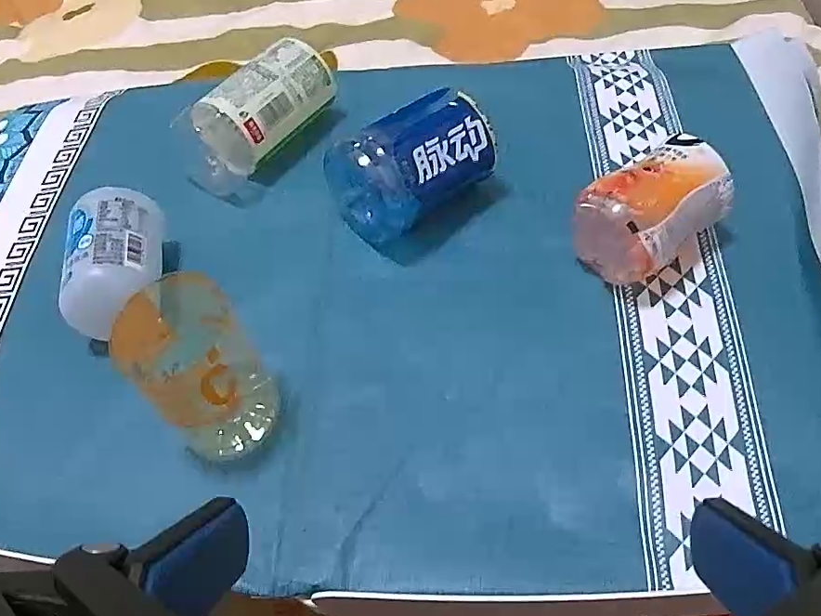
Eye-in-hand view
I want to know how far the blue cup seen at (x=415, y=168) is from the camera.
A) 37.0 cm
B) 56.8 cm

A) 37.0 cm

Would the pink-orange cup seen at (x=655, y=207) make it through a 10 cm-wide passage?
A) Yes
B) No

A) Yes

Estimate the physical length of the blue cup seen at (x=415, y=168) from the picture.
A) 6.9 cm
B) 10.2 cm

B) 10.2 cm

I'm about to grab the blue cup seen at (x=415, y=168). How wide is it?
A) 6.3 cm
B) 12.7 cm

A) 6.3 cm

How far into the scene is the teal cloth seen at (x=455, y=365), counting from the camera?
A) 18.5 cm
B) 70.9 cm
C) 9.5 cm
D) 36.3 cm

D) 36.3 cm

